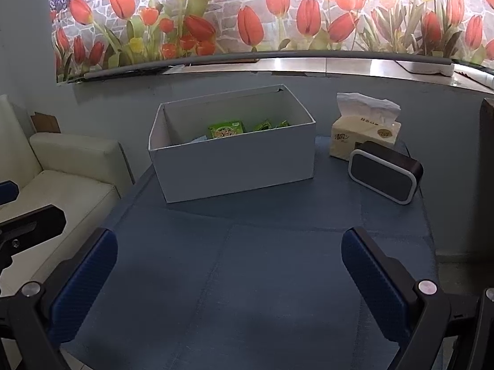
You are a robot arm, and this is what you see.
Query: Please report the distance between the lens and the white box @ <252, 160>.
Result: about 47.0 centimetres
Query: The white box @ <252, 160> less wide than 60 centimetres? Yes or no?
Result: yes
